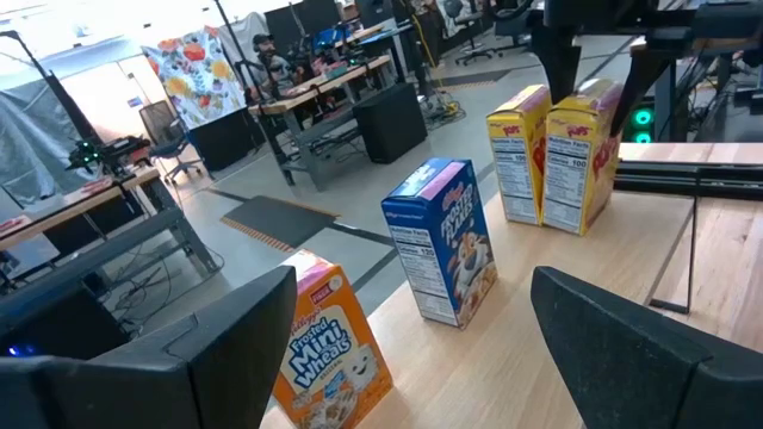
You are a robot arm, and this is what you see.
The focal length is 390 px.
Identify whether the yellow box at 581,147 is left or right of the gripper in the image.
Right.

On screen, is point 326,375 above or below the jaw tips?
Below.

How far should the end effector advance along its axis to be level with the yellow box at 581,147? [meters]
Approx. 0.22 m.

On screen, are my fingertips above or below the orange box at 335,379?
Above.

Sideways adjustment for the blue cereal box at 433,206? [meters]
0.02 m right.

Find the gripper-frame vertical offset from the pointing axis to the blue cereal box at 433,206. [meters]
0.03 m down.

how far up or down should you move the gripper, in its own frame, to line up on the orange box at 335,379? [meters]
0.13 m down.

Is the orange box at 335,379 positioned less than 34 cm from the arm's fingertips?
Yes.

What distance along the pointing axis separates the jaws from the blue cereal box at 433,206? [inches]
Approx. 6 in.

